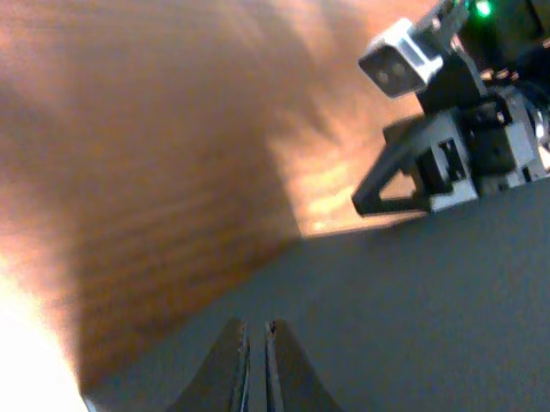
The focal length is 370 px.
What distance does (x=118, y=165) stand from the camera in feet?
0.737

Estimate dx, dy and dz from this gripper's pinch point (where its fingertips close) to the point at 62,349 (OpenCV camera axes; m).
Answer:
(-0.105, 0.040, 0.091)

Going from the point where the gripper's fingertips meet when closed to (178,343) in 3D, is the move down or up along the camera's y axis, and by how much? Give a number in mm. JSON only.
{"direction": "down", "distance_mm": 45}

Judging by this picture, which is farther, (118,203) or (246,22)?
(246,22)

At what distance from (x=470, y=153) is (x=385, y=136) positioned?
0.056 metres

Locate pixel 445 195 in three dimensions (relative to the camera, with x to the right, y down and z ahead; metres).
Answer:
(0.110, -0.007, 0.244)

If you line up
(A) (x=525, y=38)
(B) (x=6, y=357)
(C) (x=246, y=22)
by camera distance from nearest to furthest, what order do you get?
(B) (x=6, y=357) < (A) (x=525, y=38) < (C) (x=246, y=22)

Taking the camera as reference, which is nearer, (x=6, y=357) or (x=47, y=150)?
(x=6, y=357)

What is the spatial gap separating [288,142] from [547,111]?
19.4cm

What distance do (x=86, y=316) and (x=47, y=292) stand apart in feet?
0.080

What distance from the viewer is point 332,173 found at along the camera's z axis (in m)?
0.387

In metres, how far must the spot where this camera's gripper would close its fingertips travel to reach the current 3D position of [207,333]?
0.120

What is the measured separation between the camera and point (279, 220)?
1.044 feet

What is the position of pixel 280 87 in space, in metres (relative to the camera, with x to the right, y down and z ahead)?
(0.004, -0.111, 0.348)

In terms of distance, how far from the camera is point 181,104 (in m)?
0.265

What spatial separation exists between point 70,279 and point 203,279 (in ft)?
0.283

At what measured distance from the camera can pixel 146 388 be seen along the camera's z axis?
0.171 meters

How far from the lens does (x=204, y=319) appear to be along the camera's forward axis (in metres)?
0.230

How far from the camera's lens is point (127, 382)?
0.186 meters

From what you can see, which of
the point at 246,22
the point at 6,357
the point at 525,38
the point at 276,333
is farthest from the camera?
the point at 246,22

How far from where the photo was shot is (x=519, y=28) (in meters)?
0.263

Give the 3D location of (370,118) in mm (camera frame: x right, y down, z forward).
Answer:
(118, -109, 466)

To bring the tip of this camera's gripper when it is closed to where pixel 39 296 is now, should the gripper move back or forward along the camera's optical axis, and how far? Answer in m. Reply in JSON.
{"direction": "forward", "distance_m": 0.088}

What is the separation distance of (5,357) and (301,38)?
0.364 meters

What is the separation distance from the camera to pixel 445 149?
0.812ft

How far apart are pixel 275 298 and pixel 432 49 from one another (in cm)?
18.5

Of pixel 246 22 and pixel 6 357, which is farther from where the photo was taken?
pixel 246 22
